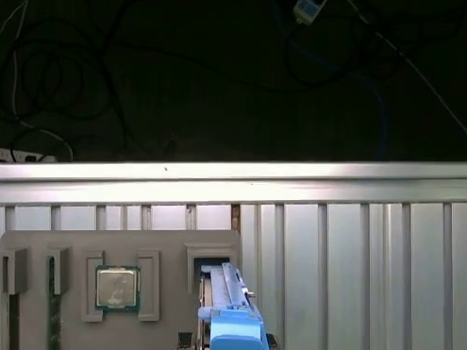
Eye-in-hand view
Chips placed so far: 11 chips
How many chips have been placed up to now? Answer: So far, 11 chips have been placed.
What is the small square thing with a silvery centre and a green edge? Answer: It is a computer processor chip.
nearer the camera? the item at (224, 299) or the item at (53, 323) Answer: The nearer to the camera, of the item at (224, 299) and the item at (53, 323), is the item at (224, 299).
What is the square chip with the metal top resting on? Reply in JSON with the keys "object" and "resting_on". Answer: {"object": "square chip with a metal top", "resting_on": "grey holder"}
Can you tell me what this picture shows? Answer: A blue gripper reaches over a grey holder with a processor chip in it, set on a ridged metal surface, with loose cables in the dark area beyond.
